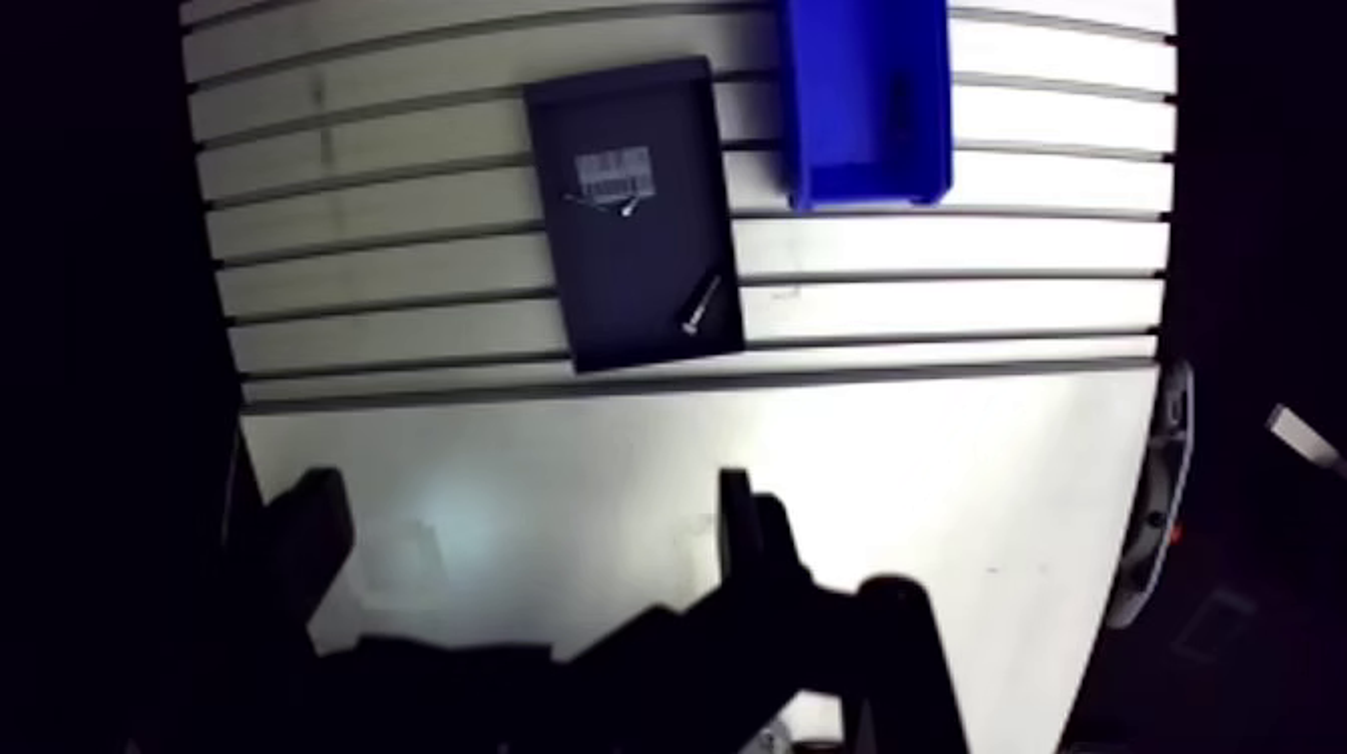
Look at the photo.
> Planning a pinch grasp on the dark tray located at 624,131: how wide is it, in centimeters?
Around 12.8 cm.
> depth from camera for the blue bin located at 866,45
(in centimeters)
Around 49.0 cm.
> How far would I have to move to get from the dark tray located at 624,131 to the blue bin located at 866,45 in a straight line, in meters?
Around 0.184 m.
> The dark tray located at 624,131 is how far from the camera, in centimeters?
Around 51.2 cm.
